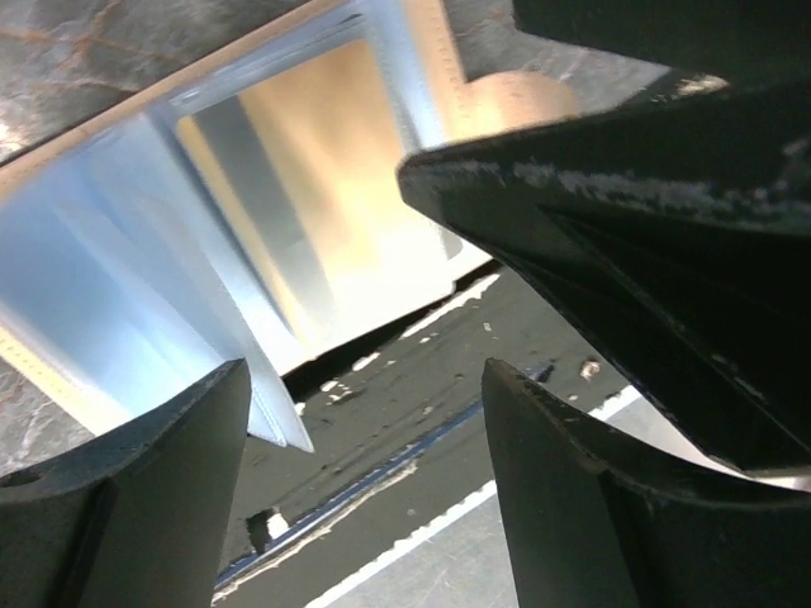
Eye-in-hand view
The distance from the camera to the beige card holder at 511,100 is 17.9 cm.
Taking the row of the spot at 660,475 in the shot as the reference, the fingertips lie above it.
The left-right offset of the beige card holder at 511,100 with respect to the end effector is 4.8 cm right.
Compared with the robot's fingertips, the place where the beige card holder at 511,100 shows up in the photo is higher.
